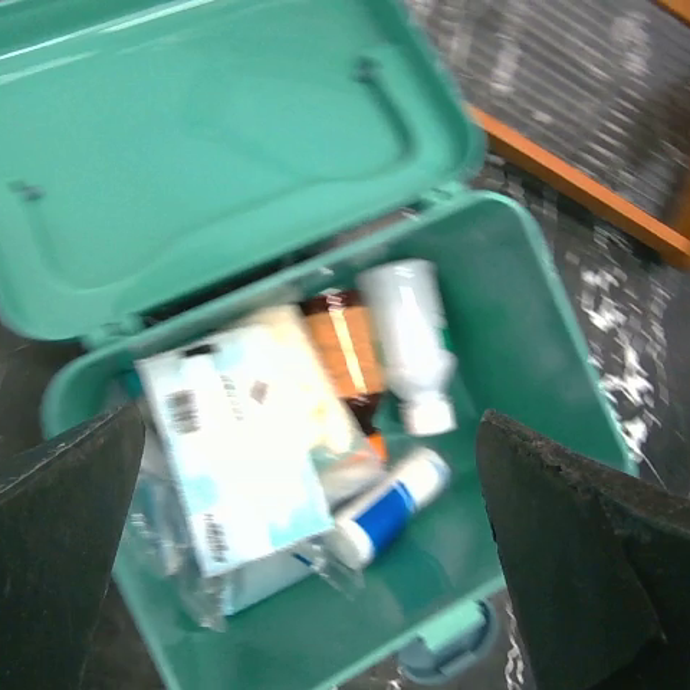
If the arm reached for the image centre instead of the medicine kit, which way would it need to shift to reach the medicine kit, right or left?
Left.
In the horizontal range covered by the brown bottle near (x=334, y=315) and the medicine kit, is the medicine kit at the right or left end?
Left.
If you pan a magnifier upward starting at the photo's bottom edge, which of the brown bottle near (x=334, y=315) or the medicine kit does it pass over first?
The brown bottle.
